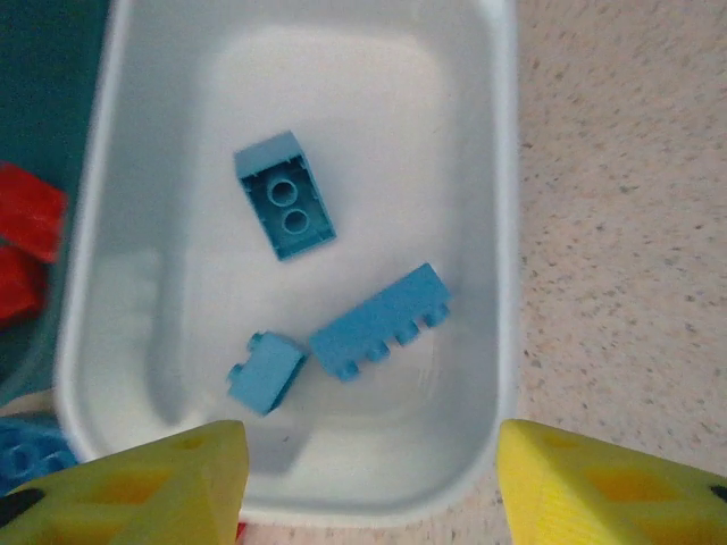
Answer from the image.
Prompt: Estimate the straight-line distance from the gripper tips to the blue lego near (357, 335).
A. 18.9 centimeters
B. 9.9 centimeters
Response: B. 9.9 centimeters

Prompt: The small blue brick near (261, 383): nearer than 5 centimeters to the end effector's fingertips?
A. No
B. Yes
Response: A. No

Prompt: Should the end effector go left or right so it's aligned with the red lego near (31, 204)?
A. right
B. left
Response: B. left

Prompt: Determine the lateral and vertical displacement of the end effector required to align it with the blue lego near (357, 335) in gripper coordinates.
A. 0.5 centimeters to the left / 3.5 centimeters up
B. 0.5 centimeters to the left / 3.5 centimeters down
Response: B. 0.5 centimeters to the left / 3.5 centimeters down

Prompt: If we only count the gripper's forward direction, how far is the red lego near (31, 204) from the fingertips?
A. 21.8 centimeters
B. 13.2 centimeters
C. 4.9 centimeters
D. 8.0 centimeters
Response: B. 13.2 centimeters

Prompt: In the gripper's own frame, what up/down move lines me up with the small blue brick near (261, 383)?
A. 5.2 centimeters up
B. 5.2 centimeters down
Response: B. 5.2 centimeters down

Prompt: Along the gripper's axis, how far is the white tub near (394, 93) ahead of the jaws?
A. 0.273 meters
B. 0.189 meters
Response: B. 0.189 meters

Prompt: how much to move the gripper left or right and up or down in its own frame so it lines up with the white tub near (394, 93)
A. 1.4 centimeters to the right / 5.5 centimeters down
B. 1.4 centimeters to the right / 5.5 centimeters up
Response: B. 1.4 centimeters to the right / 5.5 centimeters up

